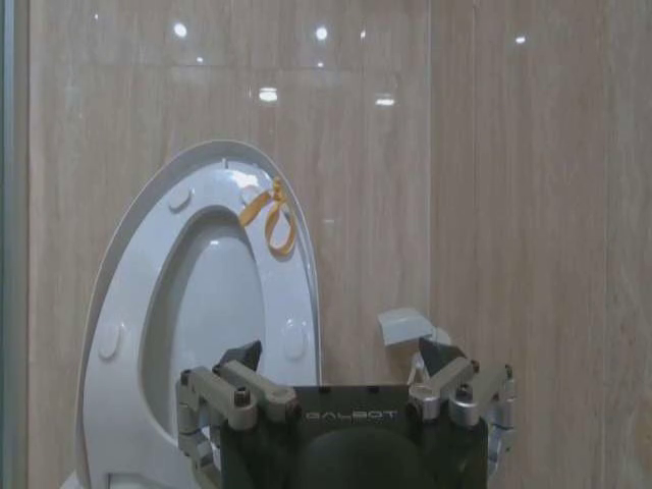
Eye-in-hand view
In camera coordinates, the spot at pixel column 259, row 326 has a depth of 59.4 cm.
The spot at pixel column 578, row 79 is at a depth of 35.5 cm.
Measured from the camera, the spot at pixel column 172, row 219 is 58.4 cm away.
